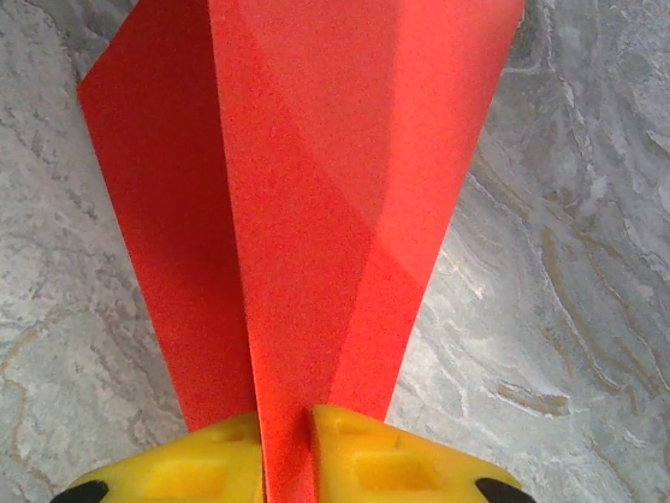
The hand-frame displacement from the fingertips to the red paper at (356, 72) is 2 cm to the right, 6 cm up and 6 cm forward.
